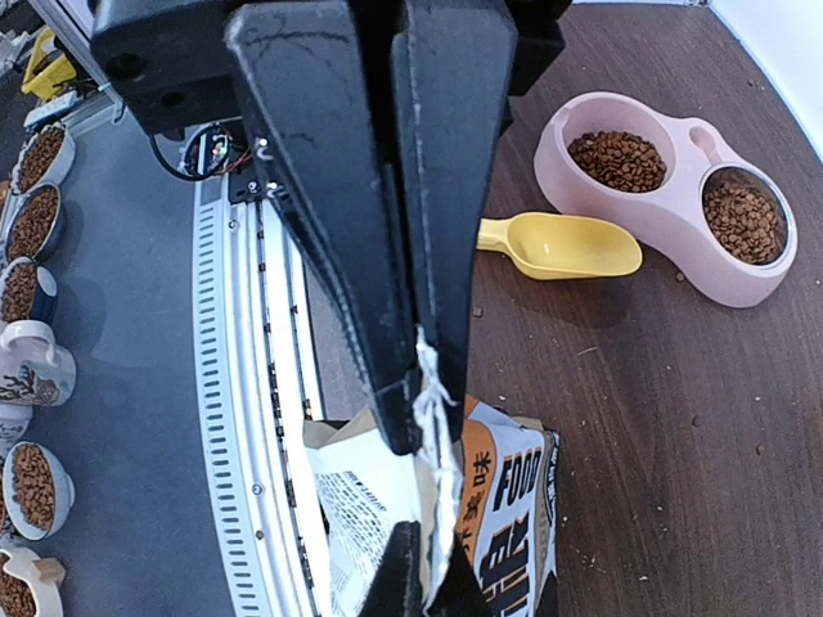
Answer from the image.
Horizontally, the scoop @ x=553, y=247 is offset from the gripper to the right.
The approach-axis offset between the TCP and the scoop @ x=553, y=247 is twenty-nine centimetres.
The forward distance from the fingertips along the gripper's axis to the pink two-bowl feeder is thirty centimetres.
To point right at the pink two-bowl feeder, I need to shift twenty-three centimetres to the right and two centimetres up.
